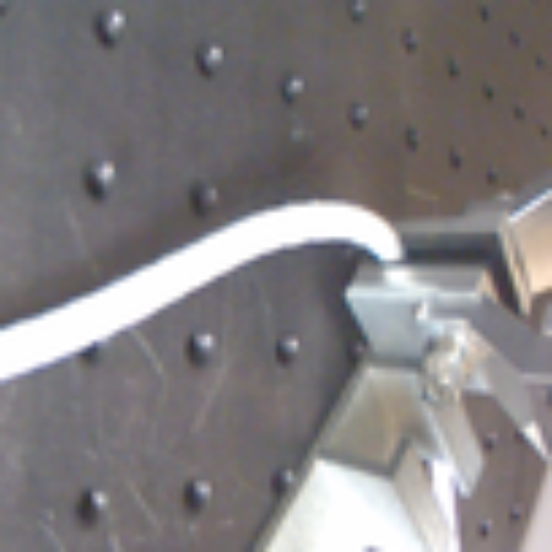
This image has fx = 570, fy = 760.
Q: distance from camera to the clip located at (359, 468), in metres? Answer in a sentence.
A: The distance between the lens and the clip located at (359, 468) is 0.133 metres.
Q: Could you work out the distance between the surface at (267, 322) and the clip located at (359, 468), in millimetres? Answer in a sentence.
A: Measured point to point, the surface at (267, 322) and the clip located at (359, 468) are 35 millimetres apart.
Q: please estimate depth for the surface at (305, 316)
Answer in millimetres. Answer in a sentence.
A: Looking through the camera, the surface at (305, 316) is about 145 millimetres away.
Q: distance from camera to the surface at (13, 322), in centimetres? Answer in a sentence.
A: The estimated depth of the surface at (13, 322) from the camera is 9.9 centimetres.
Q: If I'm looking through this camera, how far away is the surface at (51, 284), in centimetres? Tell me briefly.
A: The depth of the surface at (51, 284) is 10.4 centimetres.
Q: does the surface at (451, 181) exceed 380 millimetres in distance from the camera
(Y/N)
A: N
